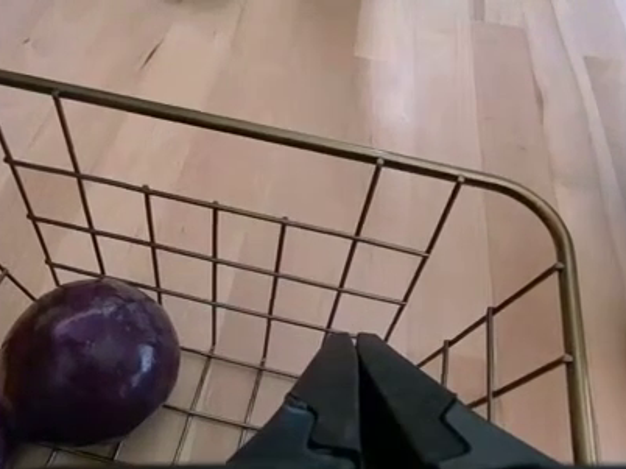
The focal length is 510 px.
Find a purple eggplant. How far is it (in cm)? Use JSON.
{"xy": [87, 366], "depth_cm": 18.2}
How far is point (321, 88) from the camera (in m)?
0.366
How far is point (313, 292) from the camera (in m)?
0.269
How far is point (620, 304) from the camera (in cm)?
28.4
